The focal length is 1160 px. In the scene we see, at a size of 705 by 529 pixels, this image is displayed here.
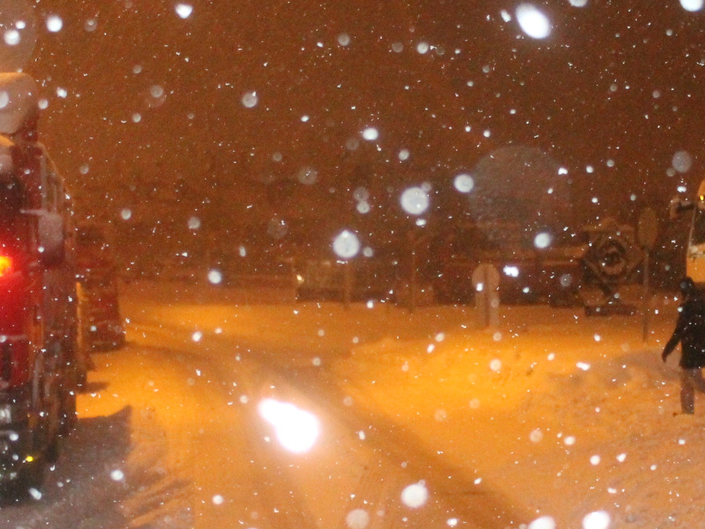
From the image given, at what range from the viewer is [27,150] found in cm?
1164

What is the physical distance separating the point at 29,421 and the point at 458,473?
4.45 metres

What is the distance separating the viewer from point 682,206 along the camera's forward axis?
58.8ft

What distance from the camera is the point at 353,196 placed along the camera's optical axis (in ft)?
210

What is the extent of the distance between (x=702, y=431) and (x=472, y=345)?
9946 mm

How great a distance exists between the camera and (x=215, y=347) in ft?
101

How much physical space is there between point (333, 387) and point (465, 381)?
2.52 m

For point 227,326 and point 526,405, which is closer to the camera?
point 526,405

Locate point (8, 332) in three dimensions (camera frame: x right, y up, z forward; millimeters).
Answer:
(-3044, -598, 10120)

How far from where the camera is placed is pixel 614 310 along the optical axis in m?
32.7

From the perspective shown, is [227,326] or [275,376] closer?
[275,376]

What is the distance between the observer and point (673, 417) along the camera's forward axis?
46.3ft

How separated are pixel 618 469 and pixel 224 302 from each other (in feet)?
133

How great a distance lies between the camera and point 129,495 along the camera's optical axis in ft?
36.1

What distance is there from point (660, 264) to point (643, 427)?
107 feet

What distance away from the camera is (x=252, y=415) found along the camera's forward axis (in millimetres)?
17093

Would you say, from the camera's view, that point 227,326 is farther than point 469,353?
Yes

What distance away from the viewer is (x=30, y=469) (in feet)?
35.5

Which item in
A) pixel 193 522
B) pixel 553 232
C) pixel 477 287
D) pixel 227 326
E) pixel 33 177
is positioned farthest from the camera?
pixel 553 232

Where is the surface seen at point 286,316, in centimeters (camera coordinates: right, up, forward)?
(-230, -182, 4041)

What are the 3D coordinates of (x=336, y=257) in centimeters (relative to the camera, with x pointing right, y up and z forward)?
(-72, 33, 5285)

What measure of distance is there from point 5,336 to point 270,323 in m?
28.3

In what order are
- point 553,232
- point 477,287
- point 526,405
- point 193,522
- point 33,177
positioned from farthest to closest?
point 553,232
point 477,287
point 526,405
point 33,177
point 193,522
